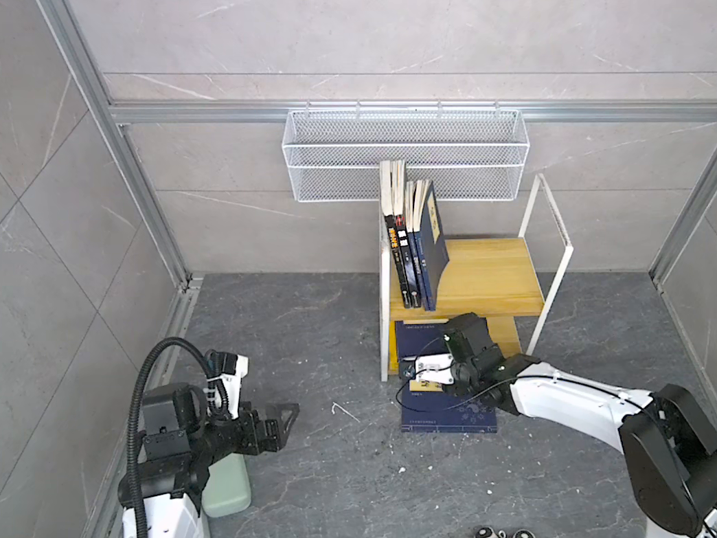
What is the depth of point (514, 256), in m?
0.97
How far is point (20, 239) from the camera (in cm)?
74.4
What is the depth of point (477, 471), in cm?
91.8
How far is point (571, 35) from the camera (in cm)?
85.2
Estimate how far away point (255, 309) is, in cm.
116.7
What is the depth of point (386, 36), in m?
0.85
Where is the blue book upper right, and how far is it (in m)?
(415, 190), 0.816 m
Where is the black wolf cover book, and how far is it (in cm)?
(405, 244), 77.7 cm
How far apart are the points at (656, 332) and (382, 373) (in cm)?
63.4
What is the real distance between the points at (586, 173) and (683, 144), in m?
0.19
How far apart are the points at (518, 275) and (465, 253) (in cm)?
11.4
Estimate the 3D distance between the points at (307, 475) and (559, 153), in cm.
80.1
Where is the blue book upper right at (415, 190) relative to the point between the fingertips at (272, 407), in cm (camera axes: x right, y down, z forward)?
23.1, -35.0, 1.3
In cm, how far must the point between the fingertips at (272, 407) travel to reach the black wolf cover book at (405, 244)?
33.4
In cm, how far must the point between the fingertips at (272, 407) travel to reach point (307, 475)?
18.1
